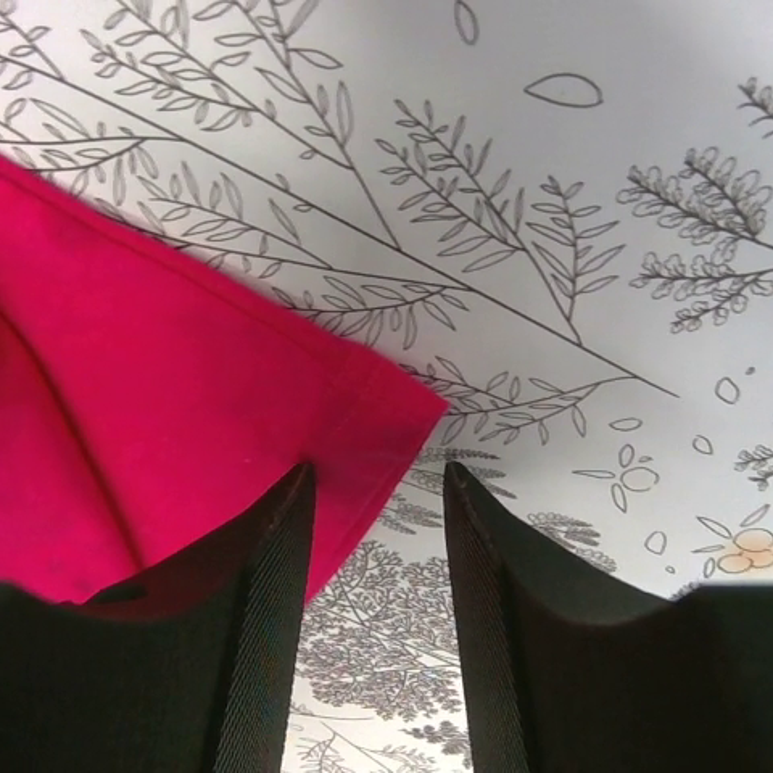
**Question:** Do I correct left or right to get aligned with the red cloth near [87, 398]?
**Answer:** Left

**Question:** Along the gripper's forward direction, how far do the fingertips have left to the red cloth near [87, 398] (cm)?
**Answer:** 0.7 centimetres

